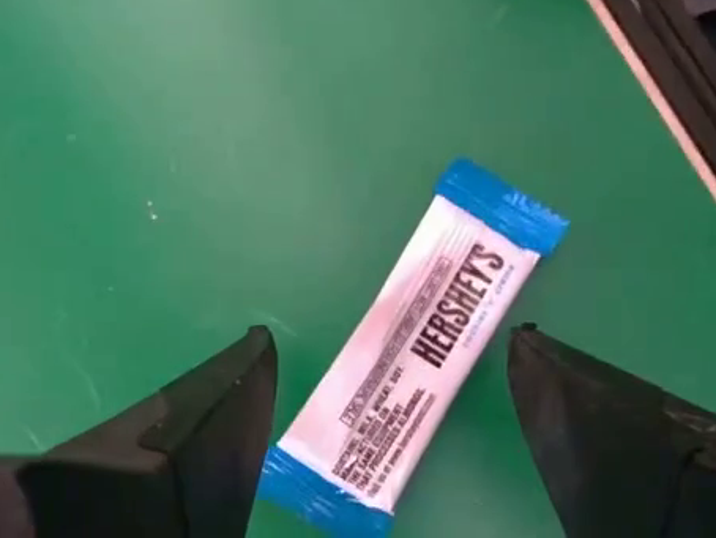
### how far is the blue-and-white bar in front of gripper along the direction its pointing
0.7 centimeters

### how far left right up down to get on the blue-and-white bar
0.5 centimeters to the right and 0.4 centimeters down

